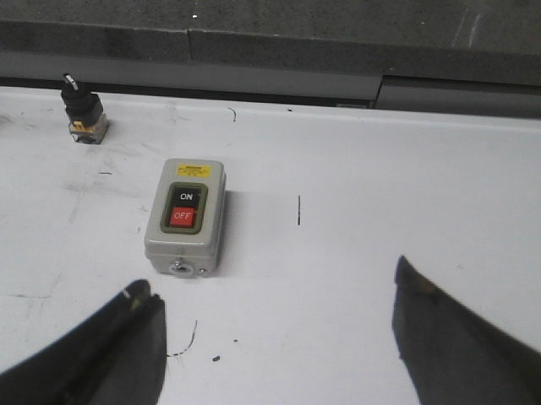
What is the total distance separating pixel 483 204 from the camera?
43.1cm

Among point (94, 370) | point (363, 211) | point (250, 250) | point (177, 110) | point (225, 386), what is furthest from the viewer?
point (177, 110)

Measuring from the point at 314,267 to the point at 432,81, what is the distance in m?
0.278

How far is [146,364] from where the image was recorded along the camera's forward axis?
10.4cm

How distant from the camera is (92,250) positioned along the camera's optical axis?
1.248 feet

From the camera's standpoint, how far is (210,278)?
0.367 m

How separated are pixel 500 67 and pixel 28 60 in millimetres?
538

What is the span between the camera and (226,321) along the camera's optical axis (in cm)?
34.3

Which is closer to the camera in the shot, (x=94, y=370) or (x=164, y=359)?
(x=94, y=370)

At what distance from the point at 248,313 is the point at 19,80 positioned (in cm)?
42.3

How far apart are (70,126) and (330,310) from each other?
328mm

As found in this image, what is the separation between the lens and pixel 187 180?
0.370 metres

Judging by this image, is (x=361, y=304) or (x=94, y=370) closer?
(x=94, y=370)

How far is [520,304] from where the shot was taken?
0.363 m

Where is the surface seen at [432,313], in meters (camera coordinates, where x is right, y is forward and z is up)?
(0.035, 0.090, -0.026)

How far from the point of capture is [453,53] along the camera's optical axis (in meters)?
0.446

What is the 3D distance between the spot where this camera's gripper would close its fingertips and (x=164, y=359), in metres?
0.038

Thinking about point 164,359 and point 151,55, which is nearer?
point 164,359

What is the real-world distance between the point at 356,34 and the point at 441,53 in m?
0.093

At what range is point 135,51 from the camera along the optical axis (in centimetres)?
46.6

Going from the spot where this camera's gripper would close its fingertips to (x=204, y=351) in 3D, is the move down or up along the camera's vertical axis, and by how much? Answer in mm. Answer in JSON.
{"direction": "down", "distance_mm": 92}

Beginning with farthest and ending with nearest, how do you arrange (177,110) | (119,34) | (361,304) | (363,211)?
(177,110) > (119,34) > (363,211) > (361,304)

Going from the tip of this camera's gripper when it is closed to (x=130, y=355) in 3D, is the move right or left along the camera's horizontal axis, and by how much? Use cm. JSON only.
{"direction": "left", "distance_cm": 3.4}

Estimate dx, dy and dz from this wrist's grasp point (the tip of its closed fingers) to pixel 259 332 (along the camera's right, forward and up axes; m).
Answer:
(-0.010, 0.222, -0.082)

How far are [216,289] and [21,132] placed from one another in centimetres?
30.1

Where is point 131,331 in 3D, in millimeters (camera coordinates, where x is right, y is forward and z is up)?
(-31, 95, -31)

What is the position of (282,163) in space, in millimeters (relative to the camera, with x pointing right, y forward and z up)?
(16, 459, 33)
